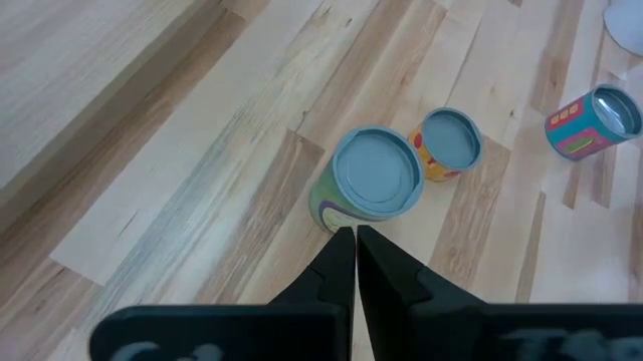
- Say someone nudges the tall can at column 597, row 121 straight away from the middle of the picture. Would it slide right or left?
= right
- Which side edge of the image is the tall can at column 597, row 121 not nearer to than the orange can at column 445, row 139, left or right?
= left
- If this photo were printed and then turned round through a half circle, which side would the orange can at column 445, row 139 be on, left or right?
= left
